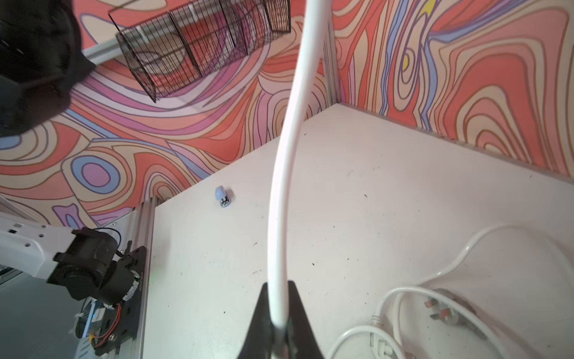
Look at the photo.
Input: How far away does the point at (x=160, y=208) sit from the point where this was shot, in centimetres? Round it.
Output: 61 cm
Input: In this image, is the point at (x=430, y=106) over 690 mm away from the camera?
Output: no
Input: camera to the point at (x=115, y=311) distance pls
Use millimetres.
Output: 381 mm
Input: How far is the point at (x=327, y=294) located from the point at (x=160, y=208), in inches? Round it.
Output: 21 in
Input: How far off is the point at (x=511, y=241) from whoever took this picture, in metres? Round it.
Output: 0.28 m
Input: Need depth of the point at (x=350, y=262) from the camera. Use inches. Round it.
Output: 13 in
